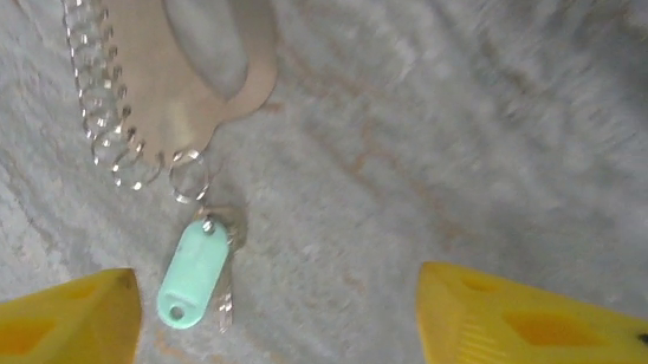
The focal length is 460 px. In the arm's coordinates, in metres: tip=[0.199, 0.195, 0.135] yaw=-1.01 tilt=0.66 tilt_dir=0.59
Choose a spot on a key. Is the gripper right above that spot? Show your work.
Key: at (226, 299)
Spot straight below the gripper: (284, 249)
Gap right in the image ~ -0.027 m
Gap up in the image ~ -0.022 m
Image right, in the arm's axes = (cos(yaw), sin(yaw)) = (cos(-1.01), sin(-1.01)) = (0.532, -0.847)
Image up, in the arm's axes = (-sin(yaw), cos(yaw)) = (0.847, 0.532)
Move = gap right * image right + gap up * image up = -0.027 * (0.532, -0.847) + (-0.022) * (0.847, 0.532) = (-0.033, 0.011) m
Target = tip + move = (0.199, 0.195) + (-0.033, 0.011) = (0.166, 0.206) m
Length of the move = sqrt((-0.033)**2 + 0.011**2) = 0.035 m
Lined up (within 0.02 m)? 0.035 >= 0.02, so no
